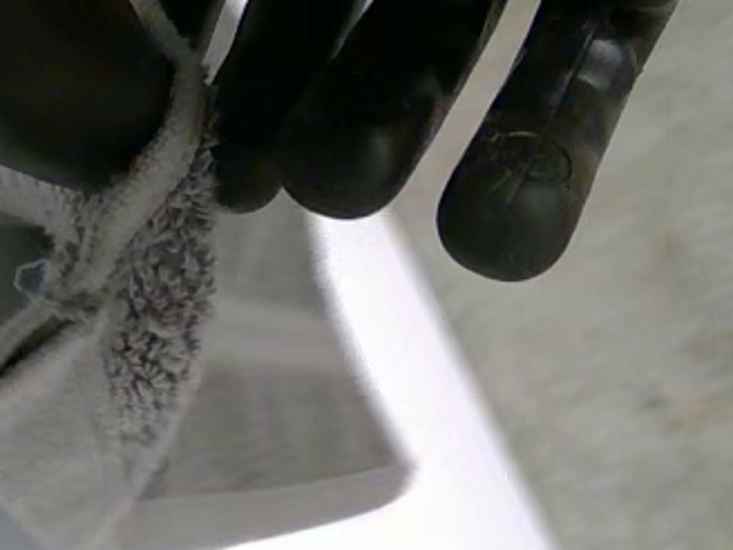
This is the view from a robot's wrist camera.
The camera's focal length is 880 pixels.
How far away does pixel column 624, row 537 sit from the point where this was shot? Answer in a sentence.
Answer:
The estimated depth of pixel column 624, row 537 from the camera is 64.1 cm.
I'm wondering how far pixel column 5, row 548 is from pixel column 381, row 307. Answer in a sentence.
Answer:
A string stretched from pixel column 381, row 307 to pixel column 5, row 548 would measure 36.2 cm.
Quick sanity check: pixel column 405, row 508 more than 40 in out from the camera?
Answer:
no
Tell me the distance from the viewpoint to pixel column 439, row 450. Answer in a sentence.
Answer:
Pixel column 439, row 450 is at a depth of 54.0 cm.
